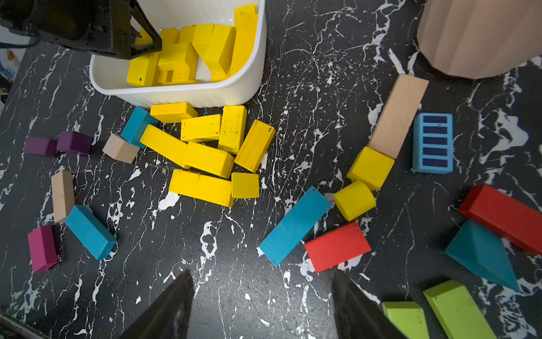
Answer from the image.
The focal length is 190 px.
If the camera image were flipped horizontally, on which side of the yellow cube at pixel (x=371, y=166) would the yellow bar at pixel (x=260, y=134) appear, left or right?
right
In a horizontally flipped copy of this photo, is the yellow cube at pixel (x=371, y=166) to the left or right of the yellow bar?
left
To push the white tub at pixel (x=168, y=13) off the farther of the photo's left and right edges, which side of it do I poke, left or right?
left
